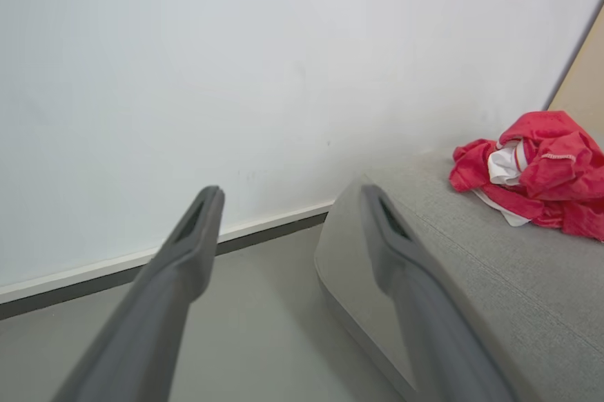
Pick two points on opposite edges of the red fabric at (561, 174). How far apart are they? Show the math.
Actual size ≈ 13.9 cm
Edge pixels: (539, 226), (581, 128)
Apparent size = sqrt((581 - 539)^2 + (226 - 128)^2) = 107 px
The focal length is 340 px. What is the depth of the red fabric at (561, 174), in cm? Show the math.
Depth = focal length * actual size / apparent size = 340 * 13.9 / 107 = 44.2 cm
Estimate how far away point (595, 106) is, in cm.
106.0
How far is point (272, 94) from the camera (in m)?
0.645
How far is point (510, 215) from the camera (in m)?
0.452
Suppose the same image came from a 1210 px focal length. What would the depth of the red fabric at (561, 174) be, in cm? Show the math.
Depth = focal length * actual size / apparent size = 1210 * 13.9 / 107 = 157.2 cm
